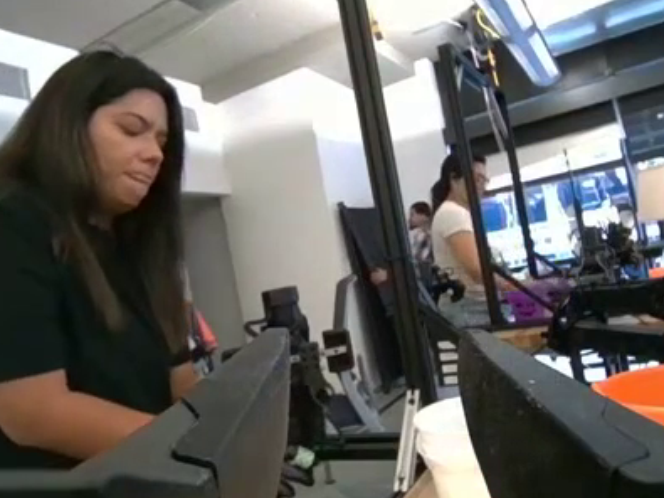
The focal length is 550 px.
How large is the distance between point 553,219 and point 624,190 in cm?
55.9

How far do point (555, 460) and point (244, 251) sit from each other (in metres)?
4.27

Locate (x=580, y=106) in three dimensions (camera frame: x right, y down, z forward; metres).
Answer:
(1.992, -1.137, 4.395)

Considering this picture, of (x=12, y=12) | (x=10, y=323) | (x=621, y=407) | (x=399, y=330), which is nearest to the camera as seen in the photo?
(x=621, y=407)

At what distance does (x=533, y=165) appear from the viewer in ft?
14.92

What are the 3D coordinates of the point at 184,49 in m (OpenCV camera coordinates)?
(-0.986, -1.326, 3.698)

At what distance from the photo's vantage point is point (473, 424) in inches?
3.74

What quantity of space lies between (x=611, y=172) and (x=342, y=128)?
7.047ft

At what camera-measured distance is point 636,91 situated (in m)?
4.26

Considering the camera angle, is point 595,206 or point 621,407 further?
point 595,206

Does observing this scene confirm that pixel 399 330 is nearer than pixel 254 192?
Yes

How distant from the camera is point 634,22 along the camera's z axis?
3.91 meters

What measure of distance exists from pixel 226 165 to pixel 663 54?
344.1 cm

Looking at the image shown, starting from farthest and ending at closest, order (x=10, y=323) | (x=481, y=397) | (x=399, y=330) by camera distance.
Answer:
(x=399, y=330), (x=10, y=323), (x=481, y=397)

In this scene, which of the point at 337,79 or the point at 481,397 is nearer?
the point at 481,397

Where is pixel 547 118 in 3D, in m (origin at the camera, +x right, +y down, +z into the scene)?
(1.768, -1.070, 4.517)

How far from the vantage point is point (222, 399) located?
76mm

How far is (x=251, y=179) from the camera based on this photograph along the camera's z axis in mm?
4258

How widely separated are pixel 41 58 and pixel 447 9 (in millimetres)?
2555

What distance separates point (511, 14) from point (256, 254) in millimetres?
2400

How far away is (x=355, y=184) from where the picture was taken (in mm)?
4245

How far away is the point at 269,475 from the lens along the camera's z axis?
0.09m

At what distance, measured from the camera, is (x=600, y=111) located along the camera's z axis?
14.277 ft
